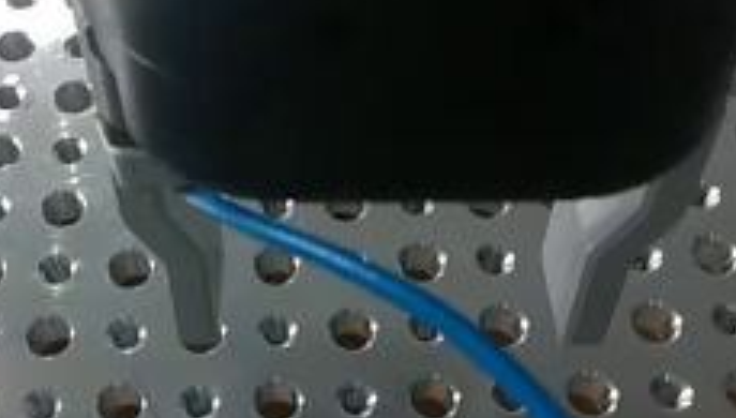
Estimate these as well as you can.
<question>How far back from the lens is the spot at pixel <17, 155>? (in mm)</question>
<answer>203mm</answer>
<question>Report the depth value at the spot at pixel <27, 326>. (in mm)</question>
<answer>178mm</answer>
<question>How far from the camera would you say the spot at pixel <30, 361> is? (in mm)</question>
<answer>175mm</answer>
<question>What's the z-distance of the spot at pixel <33, 387> from the camera? (in mm)</question>
<answer>172mm</answer>
<question>Judging from the image, how far is the spot at pixel <512, 268> from the spot at pixel <27, 326>? (in mm)</question>
<answer>93mm</answer>
<question>the depth at the spot at pixel <512, 268>? (in mm)</question>
<answer>190mm</answer>
